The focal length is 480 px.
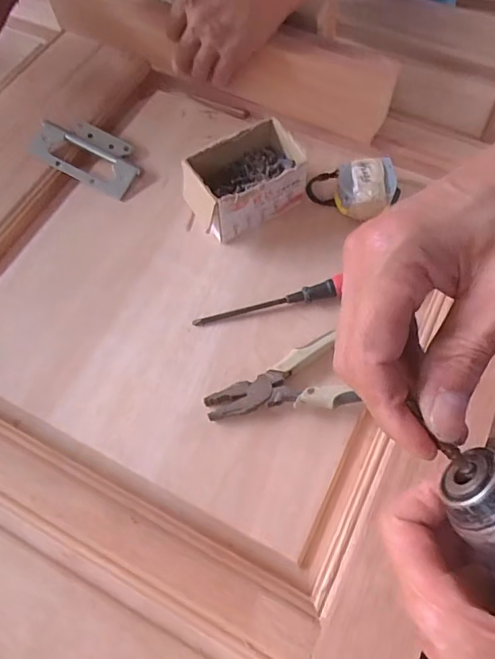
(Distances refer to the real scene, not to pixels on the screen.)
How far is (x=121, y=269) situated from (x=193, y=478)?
0.231m

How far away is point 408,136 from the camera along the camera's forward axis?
56.8cm

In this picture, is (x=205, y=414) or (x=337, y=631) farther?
(x=205, y=414)

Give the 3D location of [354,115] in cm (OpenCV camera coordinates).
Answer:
(12.2, -24.6, 55.5)

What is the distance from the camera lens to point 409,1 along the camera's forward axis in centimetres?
66.0

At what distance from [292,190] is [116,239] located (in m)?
0.198

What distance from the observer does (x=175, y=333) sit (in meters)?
0.479

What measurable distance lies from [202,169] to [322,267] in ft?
0.530

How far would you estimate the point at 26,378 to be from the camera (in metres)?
0.463

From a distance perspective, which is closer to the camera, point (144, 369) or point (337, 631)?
point (337, 631)

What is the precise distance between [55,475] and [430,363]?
34.5cm

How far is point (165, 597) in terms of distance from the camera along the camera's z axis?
0.376 meters

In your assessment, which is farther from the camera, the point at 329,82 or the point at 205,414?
the point at 329,82

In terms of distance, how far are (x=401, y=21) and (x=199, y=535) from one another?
688 millimetres

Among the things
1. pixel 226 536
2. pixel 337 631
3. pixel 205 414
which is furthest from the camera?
pixel 205 414

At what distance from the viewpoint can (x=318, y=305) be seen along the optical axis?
1.583 ft

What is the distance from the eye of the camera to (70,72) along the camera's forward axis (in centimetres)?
61.9

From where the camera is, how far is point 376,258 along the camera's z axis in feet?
0.561

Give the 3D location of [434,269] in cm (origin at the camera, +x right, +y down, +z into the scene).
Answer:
(6.6, -2.1, 17.0)

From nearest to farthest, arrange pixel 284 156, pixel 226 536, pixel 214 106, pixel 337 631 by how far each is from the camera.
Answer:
pixel 337 631
pixel 226 536
pixel 284 156
pixel 214 106

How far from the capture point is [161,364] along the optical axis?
0.466 m

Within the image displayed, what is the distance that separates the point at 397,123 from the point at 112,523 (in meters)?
0.529

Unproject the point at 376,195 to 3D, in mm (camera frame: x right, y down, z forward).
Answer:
(133, -138, 498)
